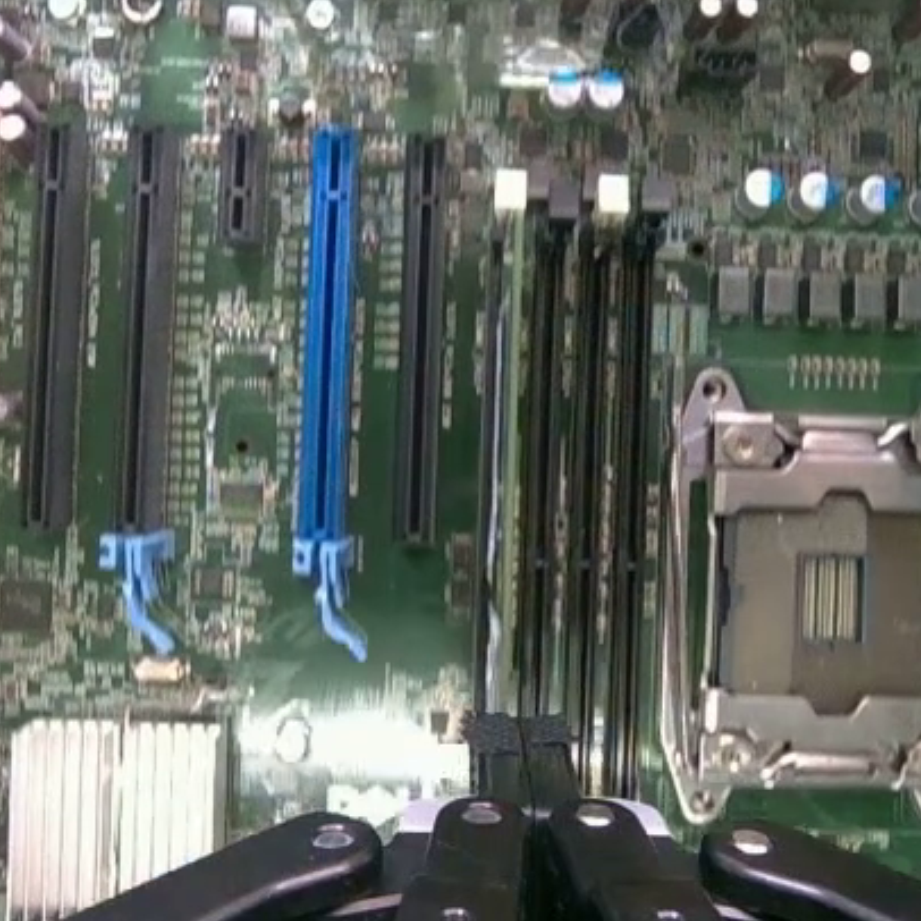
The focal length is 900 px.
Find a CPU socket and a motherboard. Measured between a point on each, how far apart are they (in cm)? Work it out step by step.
CPU socket: at (835, 654), depth ≈ 20.5 cm
Motherboard: at (357, 359), depth ≈ 20.6 cm
Offset in the image plane ≈ 13.0 cm
Depth offset = 20.6 - 20.5 = 0.1 cm
Straight-line distance = √(offset in the image plane² + depth offset²) = √(13.0² + 0.1²) = 13.0 cm
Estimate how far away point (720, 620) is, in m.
0.20
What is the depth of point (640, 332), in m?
0.21
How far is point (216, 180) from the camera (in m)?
0.21
